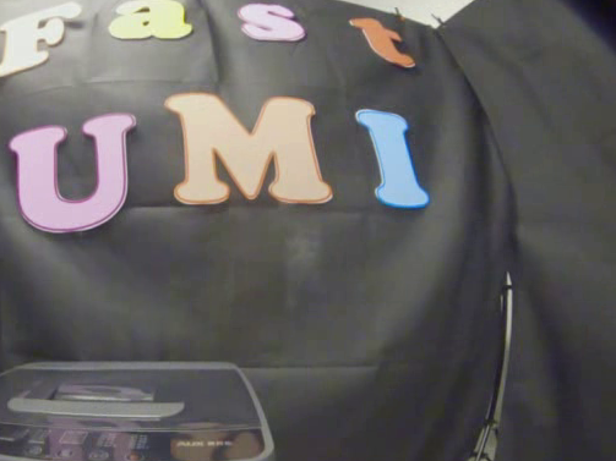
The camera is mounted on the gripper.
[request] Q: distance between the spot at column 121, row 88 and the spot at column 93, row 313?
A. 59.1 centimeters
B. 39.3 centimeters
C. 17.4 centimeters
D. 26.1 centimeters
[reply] A
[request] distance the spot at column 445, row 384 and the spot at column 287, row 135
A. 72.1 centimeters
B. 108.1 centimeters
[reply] A
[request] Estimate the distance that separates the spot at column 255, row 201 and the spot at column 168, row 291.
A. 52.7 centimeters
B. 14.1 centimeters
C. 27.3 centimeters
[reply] C
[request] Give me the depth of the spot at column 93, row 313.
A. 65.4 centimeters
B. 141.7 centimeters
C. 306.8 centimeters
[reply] A
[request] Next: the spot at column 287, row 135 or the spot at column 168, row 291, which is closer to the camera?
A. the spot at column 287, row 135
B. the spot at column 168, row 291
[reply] B
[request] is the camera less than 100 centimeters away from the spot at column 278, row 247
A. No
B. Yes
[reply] B
